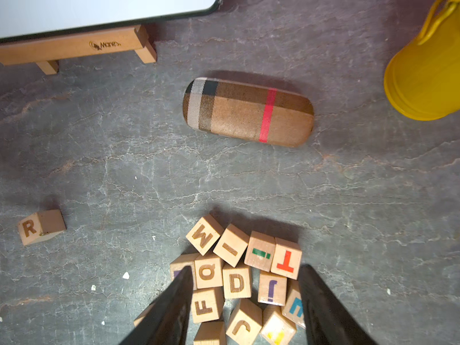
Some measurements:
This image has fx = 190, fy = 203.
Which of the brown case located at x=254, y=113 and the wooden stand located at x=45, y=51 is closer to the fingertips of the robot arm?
the brown case

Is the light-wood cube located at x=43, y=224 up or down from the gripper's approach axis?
down

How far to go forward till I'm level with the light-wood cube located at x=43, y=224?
about 12.9 centimetres

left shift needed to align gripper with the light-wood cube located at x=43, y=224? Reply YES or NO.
YES

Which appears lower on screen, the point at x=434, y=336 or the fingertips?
the point at x=434, y=336

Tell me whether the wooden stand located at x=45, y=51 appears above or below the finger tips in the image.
above

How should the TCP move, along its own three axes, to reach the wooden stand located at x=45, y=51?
left: 24.8 centimetres, then up: 10.3 centimetres, then forward: 20.9 centimetres

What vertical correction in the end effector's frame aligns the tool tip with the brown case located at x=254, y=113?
up: 4.2 centimetres

